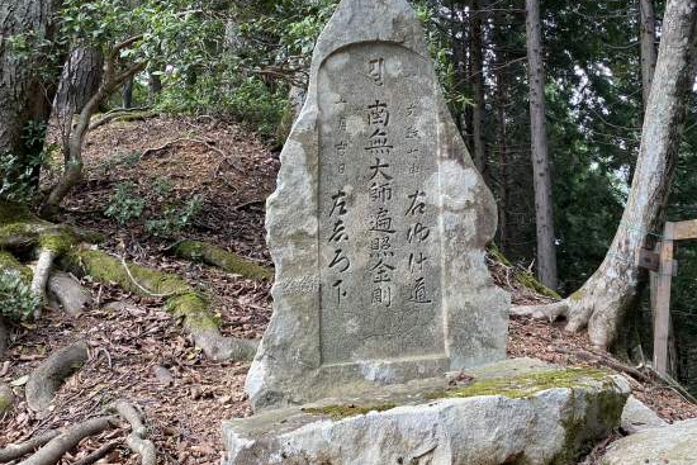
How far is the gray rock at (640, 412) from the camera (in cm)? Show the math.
Edge pixels: (628, 397), (665, 425)
True size ≈ 32.2 cm
Size in the image = √((665 − 628)² + (425 − 397)²) = 46 px
Focal length ≈ 590 px
Depth = focal length × true size / size in the image = 590 × 32.2 / 46 = 413.0 cm
